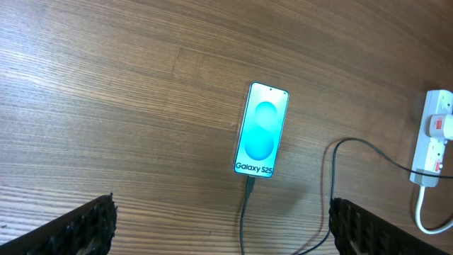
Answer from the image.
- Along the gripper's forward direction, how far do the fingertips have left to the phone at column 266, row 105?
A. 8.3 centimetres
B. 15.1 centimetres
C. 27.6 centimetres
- C.
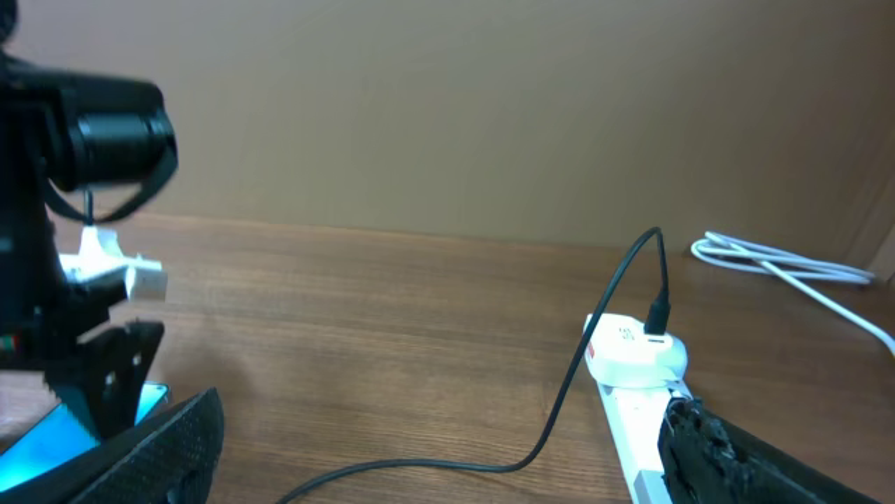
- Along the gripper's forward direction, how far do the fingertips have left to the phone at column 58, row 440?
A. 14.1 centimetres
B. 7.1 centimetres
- A.
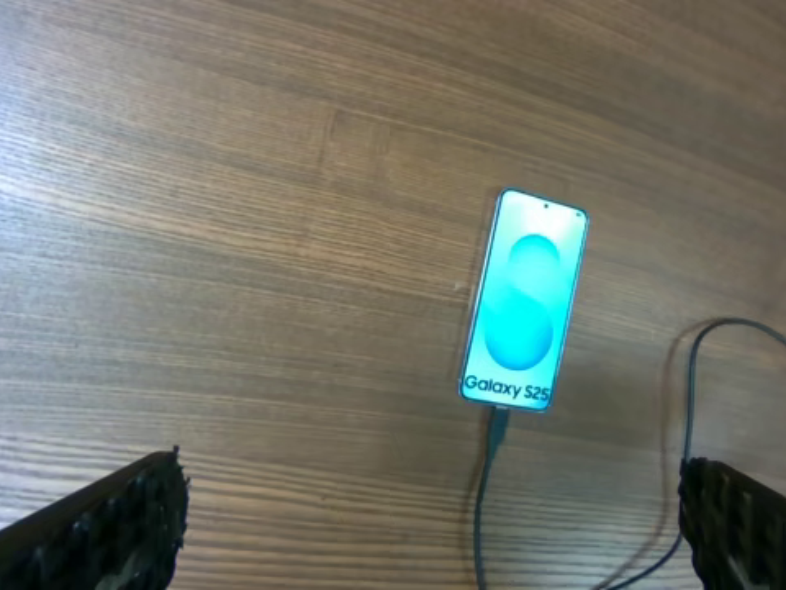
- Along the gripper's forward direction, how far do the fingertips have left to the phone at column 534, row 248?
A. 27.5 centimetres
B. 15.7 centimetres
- A.
